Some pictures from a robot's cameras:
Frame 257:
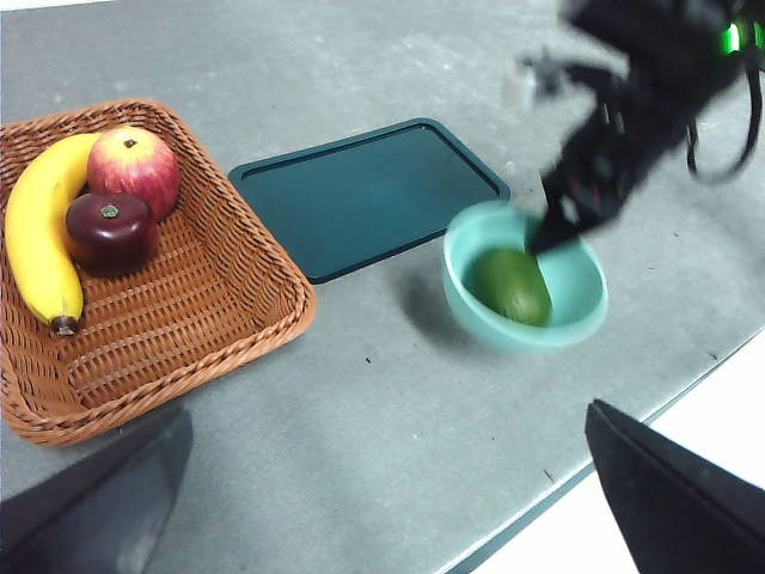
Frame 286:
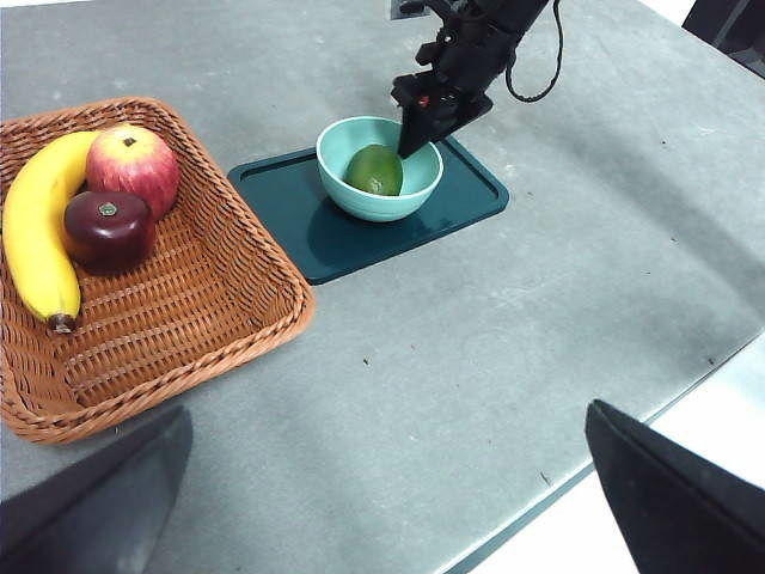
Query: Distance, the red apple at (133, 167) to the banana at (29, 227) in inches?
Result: ~3 inches.
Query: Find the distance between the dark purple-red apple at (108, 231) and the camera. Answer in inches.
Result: ~15 inches.
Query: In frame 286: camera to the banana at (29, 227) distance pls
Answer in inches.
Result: ~15 inches.
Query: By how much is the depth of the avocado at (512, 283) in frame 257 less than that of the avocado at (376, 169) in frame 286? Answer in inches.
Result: 4 inches.
